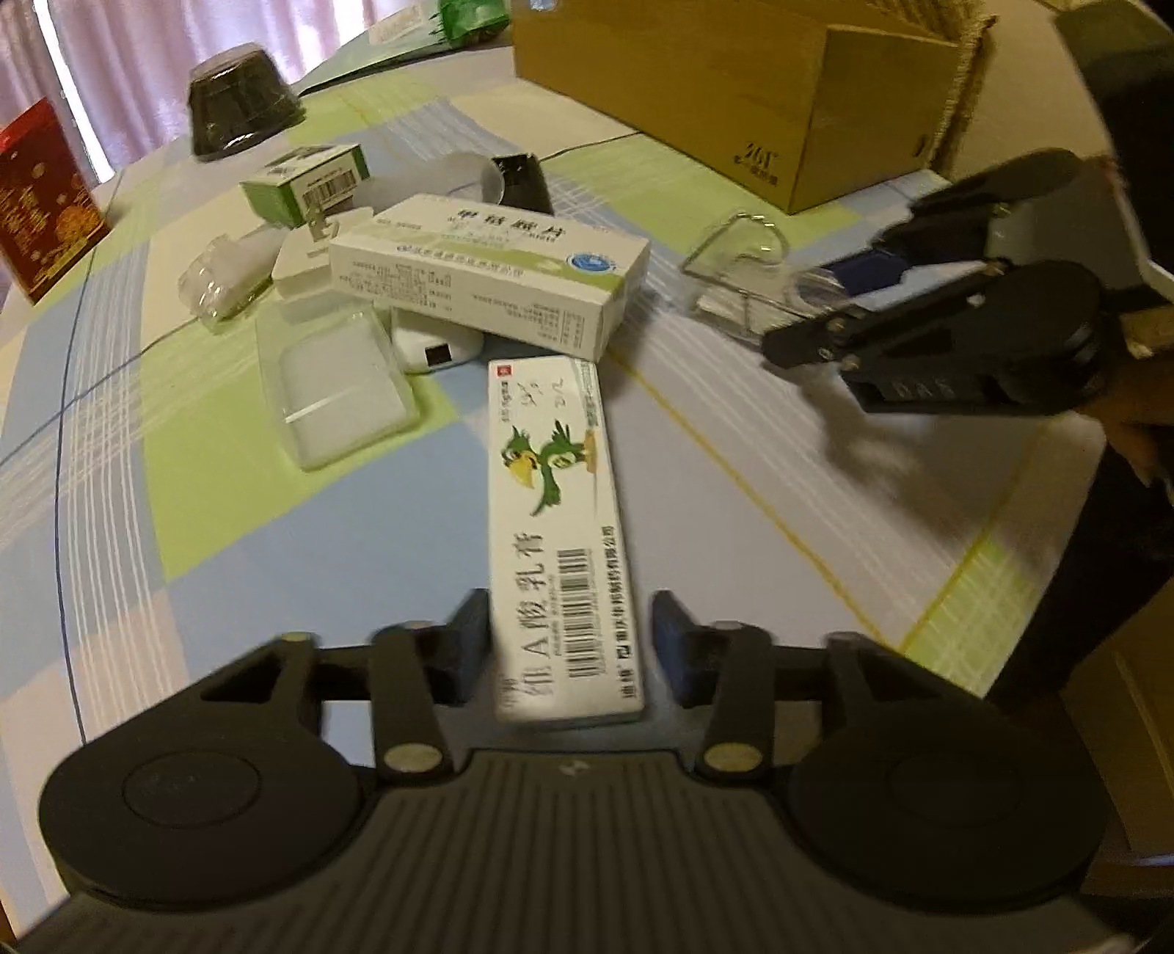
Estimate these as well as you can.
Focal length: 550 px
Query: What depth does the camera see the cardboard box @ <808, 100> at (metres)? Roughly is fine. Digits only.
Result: 0.23
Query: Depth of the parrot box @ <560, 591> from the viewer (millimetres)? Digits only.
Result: 143
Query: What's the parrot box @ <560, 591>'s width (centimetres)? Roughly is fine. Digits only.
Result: 4
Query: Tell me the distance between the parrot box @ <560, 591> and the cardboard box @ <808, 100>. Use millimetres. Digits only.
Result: 280
